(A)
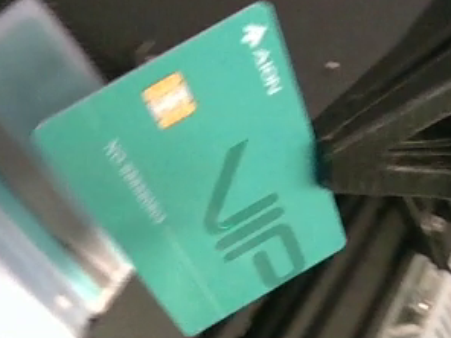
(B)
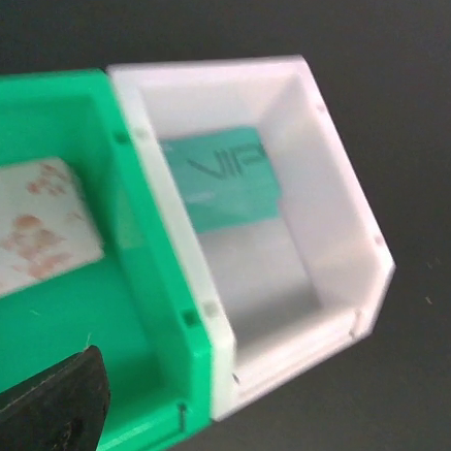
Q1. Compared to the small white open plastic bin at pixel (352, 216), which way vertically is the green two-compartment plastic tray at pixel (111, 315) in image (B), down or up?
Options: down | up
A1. down

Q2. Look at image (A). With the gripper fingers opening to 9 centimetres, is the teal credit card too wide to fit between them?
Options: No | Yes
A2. No

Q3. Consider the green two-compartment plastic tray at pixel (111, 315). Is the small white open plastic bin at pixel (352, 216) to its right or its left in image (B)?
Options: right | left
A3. right

